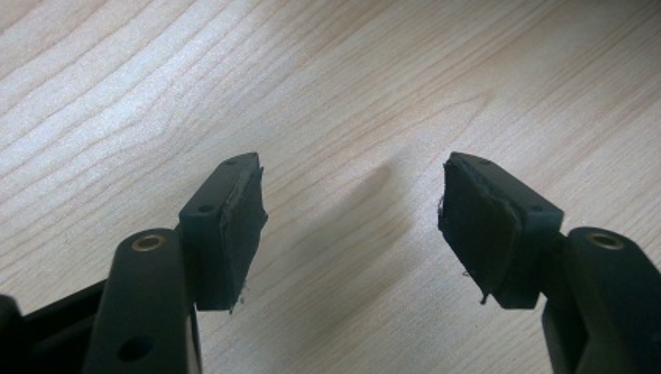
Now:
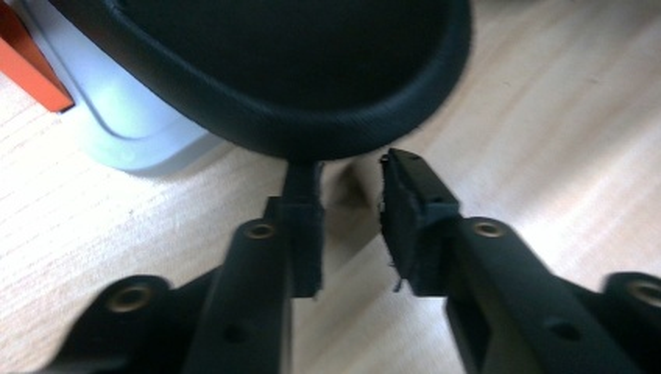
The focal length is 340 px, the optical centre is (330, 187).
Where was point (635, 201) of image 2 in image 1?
out of view
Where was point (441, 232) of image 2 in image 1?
on the gripper
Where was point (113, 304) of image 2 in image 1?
on the gripper
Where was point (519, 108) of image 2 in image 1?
out of view
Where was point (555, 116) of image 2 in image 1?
out of view
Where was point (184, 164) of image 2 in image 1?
out of view
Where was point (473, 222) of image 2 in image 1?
on the gripper
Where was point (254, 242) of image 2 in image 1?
on the gripper
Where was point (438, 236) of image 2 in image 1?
on the gripper
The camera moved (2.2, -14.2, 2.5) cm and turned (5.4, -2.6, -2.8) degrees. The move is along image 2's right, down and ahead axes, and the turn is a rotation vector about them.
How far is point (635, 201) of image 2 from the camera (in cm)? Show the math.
Match in image 1: out of view, so can't triangulate
Estimated depth: about 12.4 cm
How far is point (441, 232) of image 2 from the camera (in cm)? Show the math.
Match in image 1: it moves with the camera, so can't triangulate
Estimated depth: about 7.8 cm
